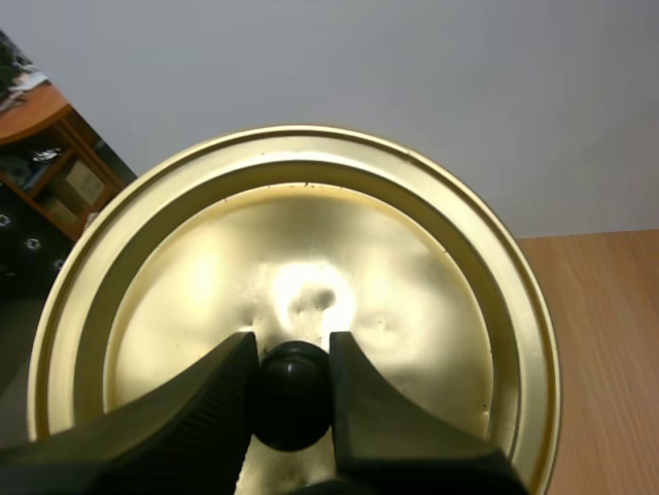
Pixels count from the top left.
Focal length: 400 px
Looking through the camera, the surface at 150,57 is about 40.8 cm away.
Looking through the camera, the surface at 551,192 is about 47.7 cm away.
Looking through the camera, the surface at 514,433 is about 13.1 cm away.
